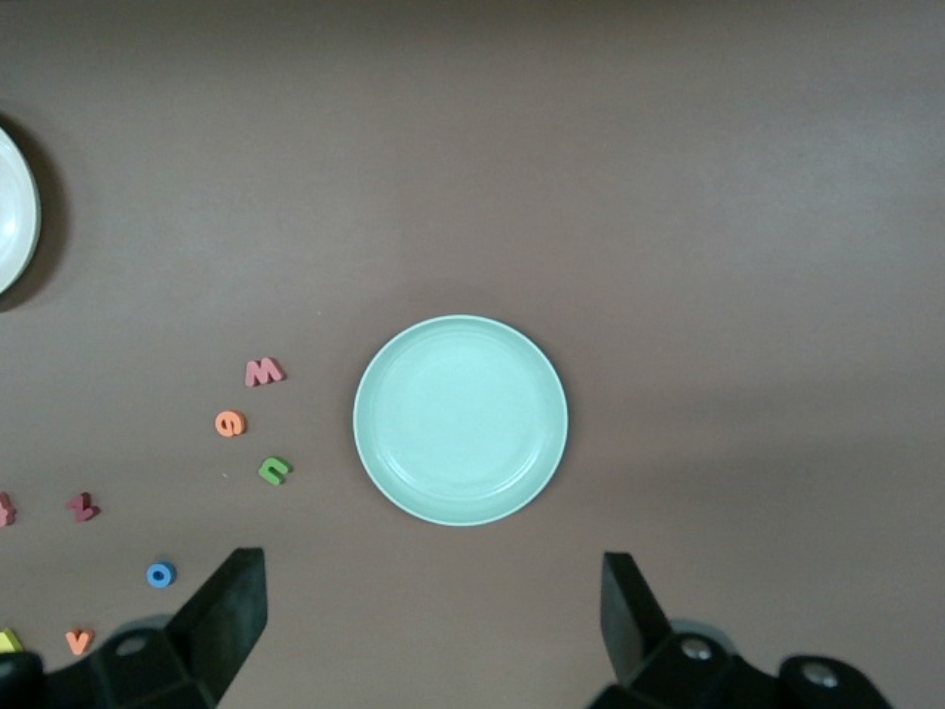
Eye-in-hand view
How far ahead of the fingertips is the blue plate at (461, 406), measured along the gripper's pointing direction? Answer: 15.1 inches.
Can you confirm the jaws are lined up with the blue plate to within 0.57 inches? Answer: No.
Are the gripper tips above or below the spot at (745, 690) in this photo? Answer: Above.
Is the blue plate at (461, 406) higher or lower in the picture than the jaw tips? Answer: Higher.
